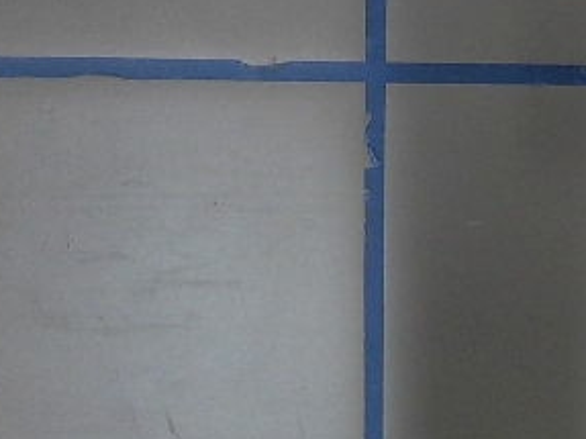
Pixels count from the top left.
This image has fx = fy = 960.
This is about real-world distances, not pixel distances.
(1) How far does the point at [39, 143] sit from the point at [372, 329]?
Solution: ~184 millimeters
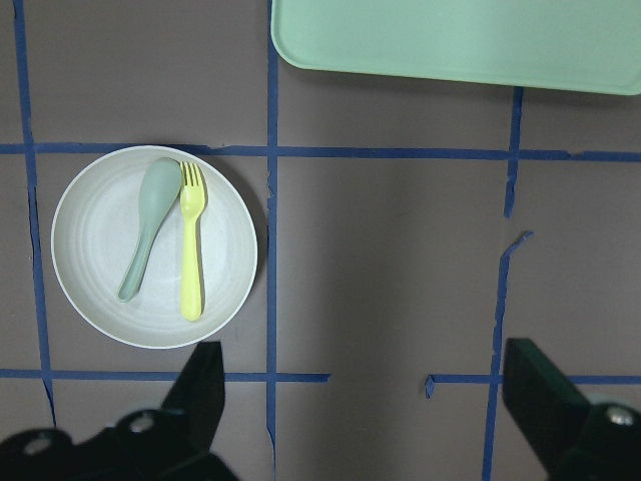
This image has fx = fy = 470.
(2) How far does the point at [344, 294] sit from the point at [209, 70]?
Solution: ~257 millimeters
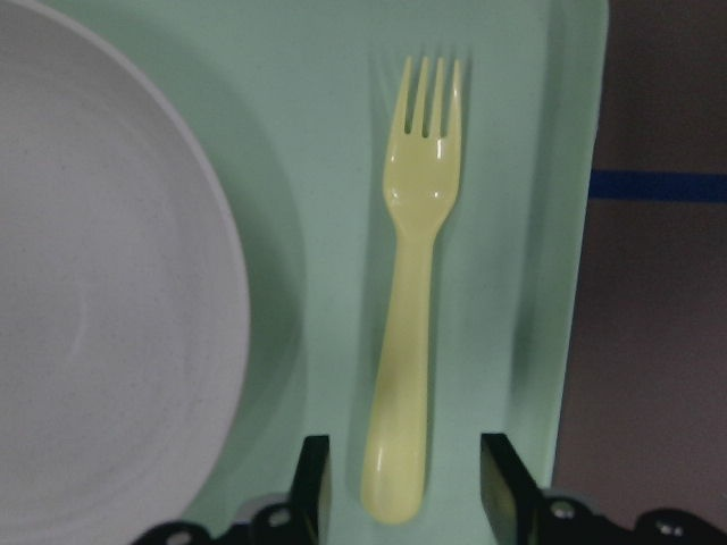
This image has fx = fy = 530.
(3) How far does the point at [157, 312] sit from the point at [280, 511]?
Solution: ~100 millimeters
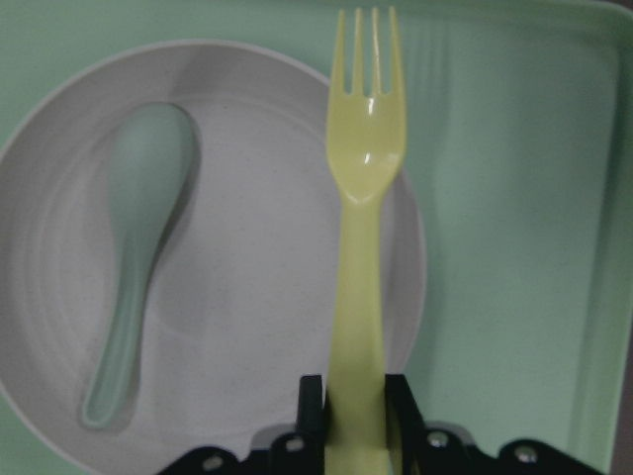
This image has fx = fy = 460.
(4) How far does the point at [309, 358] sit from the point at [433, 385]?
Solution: ~61 millimeters
